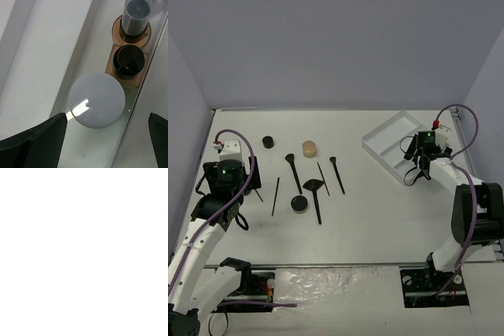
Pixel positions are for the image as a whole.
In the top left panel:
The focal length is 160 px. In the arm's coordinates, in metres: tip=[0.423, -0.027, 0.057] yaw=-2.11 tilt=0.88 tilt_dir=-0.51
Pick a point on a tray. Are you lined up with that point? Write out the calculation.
Tray: pixel (88, 161)
Spot straight below the gripper: (108, 112)
Error right in the image ≈ -0.026 m
Error up in the image ≈ -0.061 m
Image right, in the arm's axes = (cos(yaw), sin(yaw)) = (cos(-2.11), sin(-2.11)) = (-0.513, -0.858)
Image up, in the arm's axes = (-sin(yaw), cos(yaw)) = (0.858, -0.513)
Move = error right * image right + error up * image up = -0.026 * (-0.513, -0.858) + (-0.061) * (0.858, -0.513) = (-0.039, 0.054) m
Target = tip + move = (0.423, -0.027) + (-0.039, 0.054) = (0.384, 0.027) m
Distance to move = sqrt((-0.039)^2 + 0.054^2) = 0.067 m
Lined up (within 0.02 m)? 0.067 >= 0.02, so no
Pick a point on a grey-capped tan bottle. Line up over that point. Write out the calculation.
Grey-capped tan bottle: pixel (136, 20)
Spot straight below the gripper: (108, 112)
Error right in the image ≈ 0.022 m
Error up in the image ≈ 0.069 m
Image right, in the arm's axes = (cos(yaw), sin(yaw)) = (cos(-2.11), sin(-2.11)) = (-0.513, -0.858)
Image up, in the arm's axes = (-sin(yaw), cos(yaw)) = (0.858, -0.513)
Move = error right * image right + error up * image up = 0.022 * (-0.513, -0.858) + 0.069 * (0.858, -0.513) = (0.048, -0.054) m
Target = tip + move = (0.423, -0.027) + (0.048, -0.054) = (0.471, -0.081) m
Distance to move = sqrt(0.048^2 + (-0.054)^2) = 0.072 m
Lined up before moving (within 0.02 m)? 0.072 >= 0.02, so no
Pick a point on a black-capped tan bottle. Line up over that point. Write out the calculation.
Black-capped tan bottle: pixel (128, 62)
Spot straight below the gripper: (108, 112)
Error right in the image ≈ 0.017 m
Error up in the image ≈ 0.040 m
Image right, in the arm's axes = (cos(yaw), sin(yaw)) = (cos(-2.11), sin(-2.11)) = (-0.513, -0.858)
Image up, in the arm's axes = (-sin(yaw), cos(yaw)) = (0.858, -0.513)
Move = error right * image right + error up * image up = 0.017 * (-0.513, -0.858) + 0.040 * (0.858, -0.513) = (0.026, -0.035) m
Target = tip + move = (0.423, -0.027) + (0.026, -0.035) = (0.449, -0.062) m
Distance to move = sqrt(0.026^2 + (-0.035)^2) = 0.044 m
Lined up before moving (within 0.02 m)? 0.044 >= 0.02, so no
